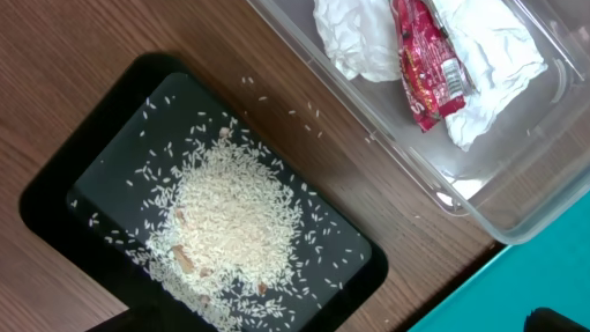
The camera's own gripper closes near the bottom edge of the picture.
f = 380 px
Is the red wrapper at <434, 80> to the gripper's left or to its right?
right
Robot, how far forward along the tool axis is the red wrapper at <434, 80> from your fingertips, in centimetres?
approximately 25.6 cm
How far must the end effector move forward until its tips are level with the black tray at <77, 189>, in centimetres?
approximately 23.4 cm
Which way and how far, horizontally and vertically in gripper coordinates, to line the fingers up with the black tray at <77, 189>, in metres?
left by 0.247 m and down by 0.077 m
